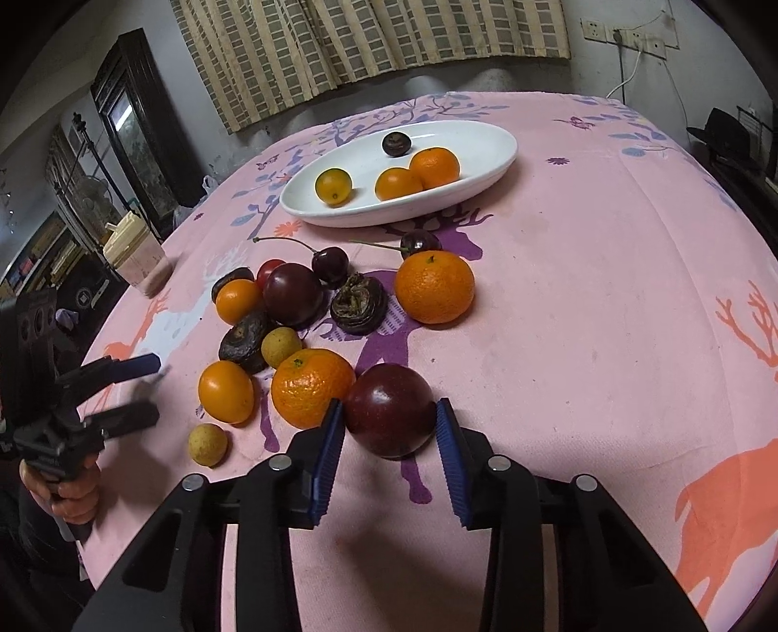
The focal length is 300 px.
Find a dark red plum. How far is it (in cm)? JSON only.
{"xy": [389, 418], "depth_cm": 11.0}
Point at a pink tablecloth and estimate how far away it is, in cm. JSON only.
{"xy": [584, 341], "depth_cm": 12.8}
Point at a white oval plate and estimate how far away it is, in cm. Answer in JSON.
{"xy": [491, 151], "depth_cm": 26.5}
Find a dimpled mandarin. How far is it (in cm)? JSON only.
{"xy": [311, 387], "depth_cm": 12.8}
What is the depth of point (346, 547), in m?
0.10
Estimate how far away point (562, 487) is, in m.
0.07
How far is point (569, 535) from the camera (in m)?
0.05
